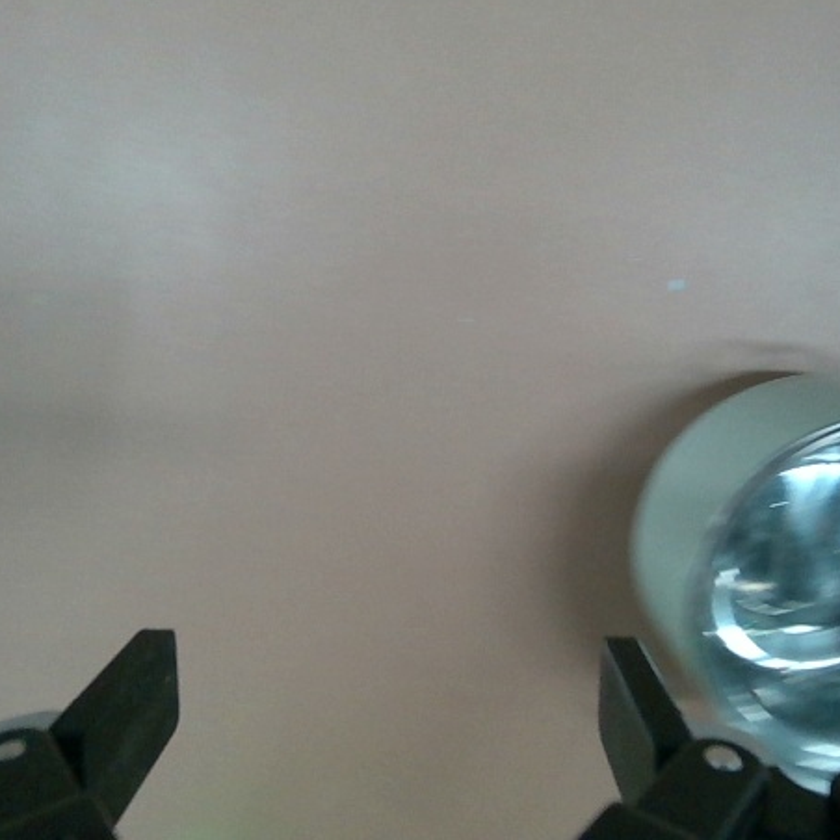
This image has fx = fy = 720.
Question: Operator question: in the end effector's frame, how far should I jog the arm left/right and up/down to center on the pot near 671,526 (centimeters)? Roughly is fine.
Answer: The sideways and vertical offset from the gripper's axis to the pot near 671,526 is 17 cm right and 5 cm down.

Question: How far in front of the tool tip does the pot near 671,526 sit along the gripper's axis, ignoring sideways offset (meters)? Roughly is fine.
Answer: Counting only the direction the gripper points, the pot near 671,526 is ahead of the jaw tips by 0.31 m.

